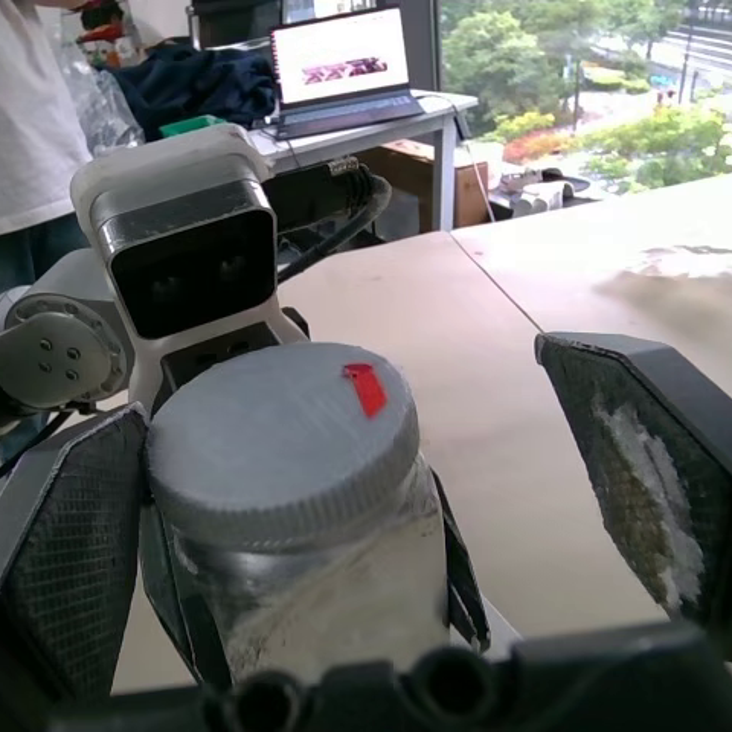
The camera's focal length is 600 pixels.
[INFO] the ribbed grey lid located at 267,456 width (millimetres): 44
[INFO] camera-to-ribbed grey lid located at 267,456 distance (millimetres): 95
